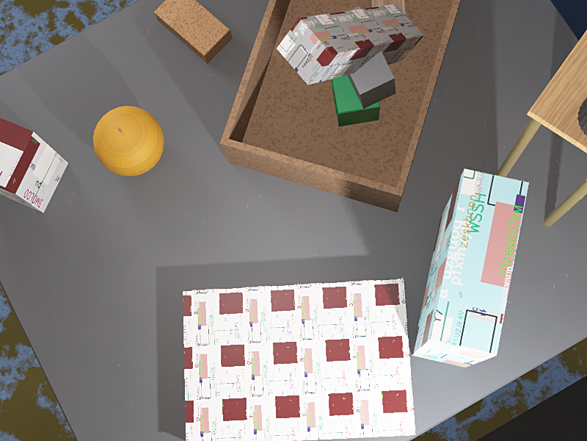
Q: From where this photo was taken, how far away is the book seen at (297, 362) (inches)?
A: roughly 36.4 inches
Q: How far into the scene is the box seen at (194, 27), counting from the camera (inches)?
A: roughly 40.0 inches
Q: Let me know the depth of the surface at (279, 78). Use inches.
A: roughly 40.1 inches
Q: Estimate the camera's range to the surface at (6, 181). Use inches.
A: roughly 35.0 inches
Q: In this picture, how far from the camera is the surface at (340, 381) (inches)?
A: roughly 36.2 inches
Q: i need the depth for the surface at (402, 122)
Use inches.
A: roughly 39.3 inches
